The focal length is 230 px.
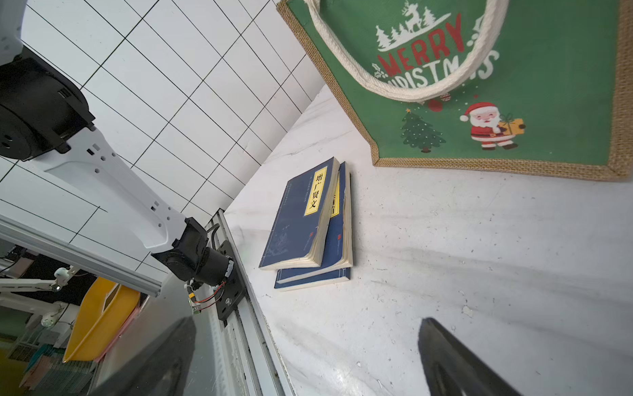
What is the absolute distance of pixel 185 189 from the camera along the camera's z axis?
0.677 meters

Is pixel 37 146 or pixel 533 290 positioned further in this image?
pixel 37 146

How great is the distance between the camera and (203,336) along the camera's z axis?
42.1 centimetres

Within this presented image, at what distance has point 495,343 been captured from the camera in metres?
0.187

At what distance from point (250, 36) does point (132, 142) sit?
16.72 inches

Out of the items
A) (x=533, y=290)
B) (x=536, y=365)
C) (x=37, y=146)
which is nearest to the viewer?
(x=536, y=365)

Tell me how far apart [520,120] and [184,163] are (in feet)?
2.374

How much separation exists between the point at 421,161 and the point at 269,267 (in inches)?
10.73

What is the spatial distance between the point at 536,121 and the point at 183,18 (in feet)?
2.403

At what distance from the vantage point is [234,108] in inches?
26.97

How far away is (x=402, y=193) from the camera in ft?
1.063

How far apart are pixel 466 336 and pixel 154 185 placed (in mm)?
745

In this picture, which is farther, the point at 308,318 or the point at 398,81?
the point at 308,318

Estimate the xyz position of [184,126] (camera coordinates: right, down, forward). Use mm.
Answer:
(-375, -189, 629)

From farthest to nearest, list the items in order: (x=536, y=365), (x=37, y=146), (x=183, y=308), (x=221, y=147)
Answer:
(x=221, y=147) > (x=183, y=308) > (x=37, y=146) > (x=536, y=365)

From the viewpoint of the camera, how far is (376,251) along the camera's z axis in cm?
29.7

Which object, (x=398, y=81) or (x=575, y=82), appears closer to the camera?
(x=575, y=82)

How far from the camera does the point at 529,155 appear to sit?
23.2 cm

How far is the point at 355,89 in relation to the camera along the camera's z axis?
29.8 cm

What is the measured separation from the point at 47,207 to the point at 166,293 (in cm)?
34.0

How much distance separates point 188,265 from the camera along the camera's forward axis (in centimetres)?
40.2

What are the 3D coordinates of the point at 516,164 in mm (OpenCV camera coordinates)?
(204, -32, 243)

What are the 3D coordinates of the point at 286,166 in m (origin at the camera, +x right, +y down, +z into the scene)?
(-0.083, -0.079, 0.609)
